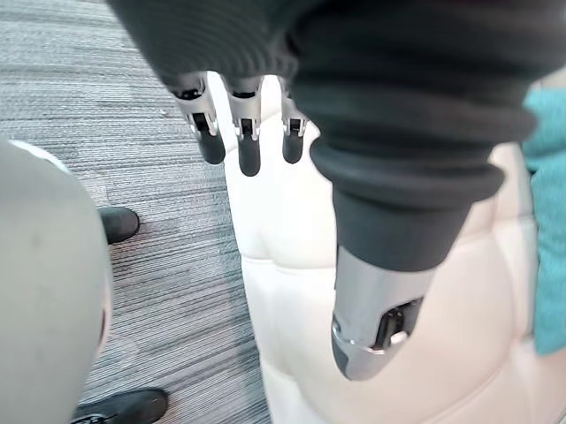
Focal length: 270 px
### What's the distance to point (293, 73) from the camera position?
5.9 cm.

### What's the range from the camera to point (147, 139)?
57.1 cm.

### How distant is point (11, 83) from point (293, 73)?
70.1 cm.

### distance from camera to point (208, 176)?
61.9 cm.

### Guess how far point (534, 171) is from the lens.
41.3 cm.

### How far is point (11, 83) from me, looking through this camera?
48.3 cm.

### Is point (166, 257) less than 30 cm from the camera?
No.

